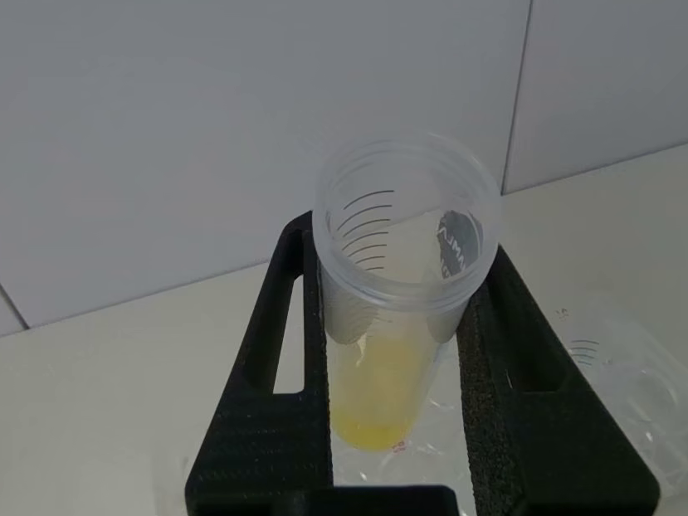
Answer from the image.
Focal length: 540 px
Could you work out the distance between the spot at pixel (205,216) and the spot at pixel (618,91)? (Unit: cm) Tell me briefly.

Estimated: 35.4 cm.

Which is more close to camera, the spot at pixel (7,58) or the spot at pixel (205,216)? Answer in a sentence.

The closer one is the spot at pixel (7,58).

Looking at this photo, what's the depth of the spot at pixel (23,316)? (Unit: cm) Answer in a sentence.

The camera is 38.6 cm from the spot at pixel (23,316).

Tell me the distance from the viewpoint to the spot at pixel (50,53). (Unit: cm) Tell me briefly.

About 28.7 cm from the camera.

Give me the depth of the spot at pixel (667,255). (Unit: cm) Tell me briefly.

41.2 cm, roughly.

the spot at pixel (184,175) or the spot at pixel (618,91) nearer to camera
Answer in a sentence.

The spot at pixel (184,175) is in front.

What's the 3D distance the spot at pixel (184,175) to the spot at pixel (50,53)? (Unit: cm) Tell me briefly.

roughly 10.6 cm

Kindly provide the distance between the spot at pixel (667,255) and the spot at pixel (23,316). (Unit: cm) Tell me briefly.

Straight line: 48.5 cm.

